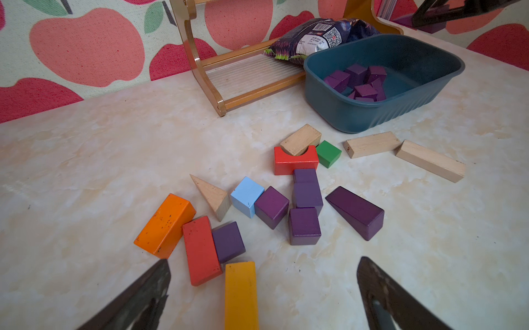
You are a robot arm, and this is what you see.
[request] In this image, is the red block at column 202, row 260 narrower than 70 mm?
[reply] Yes.
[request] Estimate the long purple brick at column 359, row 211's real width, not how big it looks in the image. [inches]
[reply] 1.2 in.
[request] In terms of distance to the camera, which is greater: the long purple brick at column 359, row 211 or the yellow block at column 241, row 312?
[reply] The long purple brick.
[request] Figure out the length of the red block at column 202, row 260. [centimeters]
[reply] 6.1 cm.
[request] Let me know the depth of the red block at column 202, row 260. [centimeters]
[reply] 19.0 cm.
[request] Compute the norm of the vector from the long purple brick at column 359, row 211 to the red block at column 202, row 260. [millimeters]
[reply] 179 mm.
